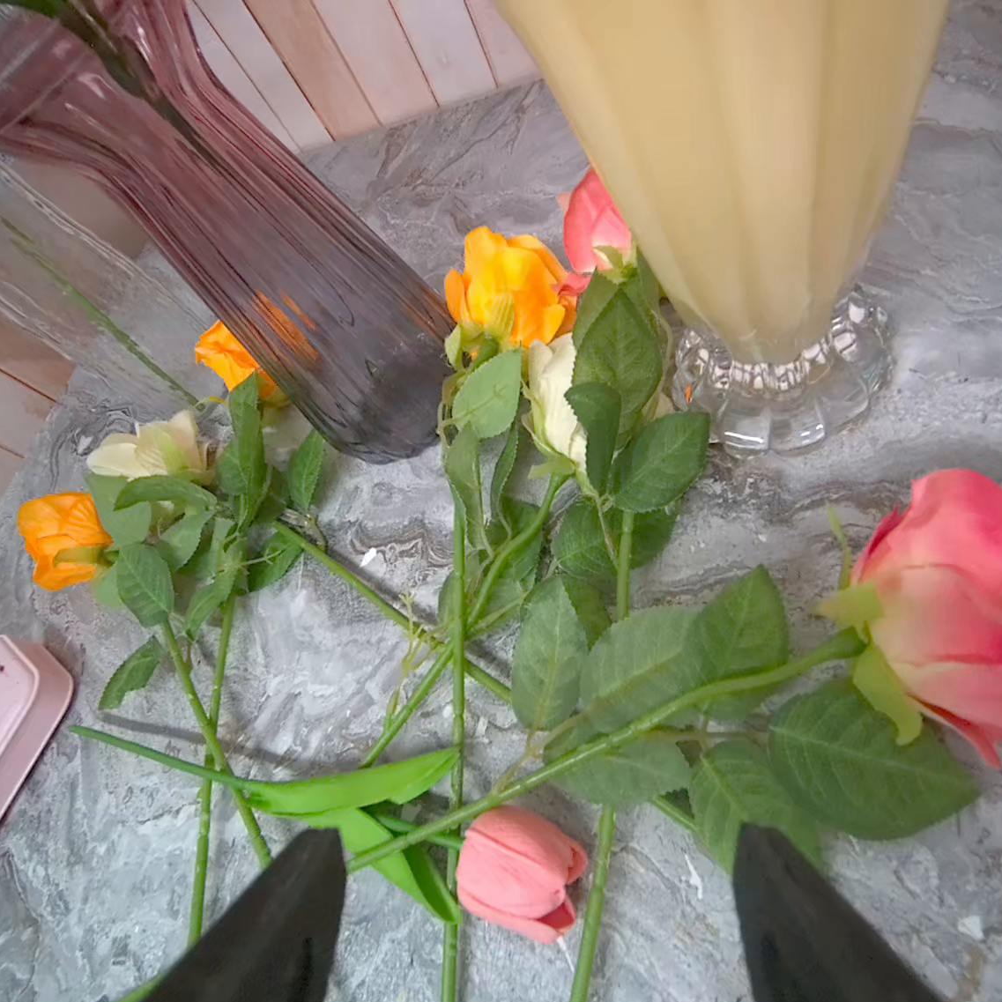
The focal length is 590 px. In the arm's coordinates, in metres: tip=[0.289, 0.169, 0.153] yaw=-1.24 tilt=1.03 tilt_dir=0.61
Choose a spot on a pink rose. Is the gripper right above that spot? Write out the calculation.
Pink rose: at (978, 636)
Where the gripper would land: (718, 864)
Offset right in the image ≈ 0.087 m
Offset up in the image ≈ 0.051 m
Image right, in the arm's axes = (cos(yaw), sin(yaw)) = (cos(-1.24), sin(-1.24)) = (0.325, -0.946)
Image up, in the arm's axes = (-sin(yaw), cos(yaw)) = (0.946, 0.325)
Move = offset right × image right + offset up × image up = 0.087 × (0.325, -0.946) + 0.051 × (0.946, 0.325) = (0.077, -0.066) m
Target = tip + move = (0.289, 0.169) + (0.077, -0.066) = (0.366, 0.103) m
Distance to move = √(0.077² + (-0.066)²) = 0.101 m
Lined up (within 0.02 m)? 0.101 ≥ 0.02, so no
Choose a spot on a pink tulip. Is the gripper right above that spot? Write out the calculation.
Pink tulip: at (520, 861)
Where the gripper would land: (718, 864)
Offset right in the image ≈ -0.063 m
Offset up in the image ≈ 0.001 m
Image right, in the arm's axes = (cos(yaw), sin(yaw)) = (cos(-1.24), sin(-1.24)) = (0.325, -0.946)
Image up, in the arm's axes = (-sin(yaw), cos(yaw)) = (0.946, 0.325)
Move = offset right × image right + offset up × image up = -0.063 × (0.325, -0.946) + 0.001 × (0.946, 0.325) = (-0.020, 0.060) m
Target = tip + move = (0.289, 0.169) + (-0.020, 0.060) = (0.269, 0.229) m
Distance to move = √((-0.020)² + 0.060²) = 0.063 m
Lined up (within 0.02 m)? 0.063 ≥ 0.02, so no
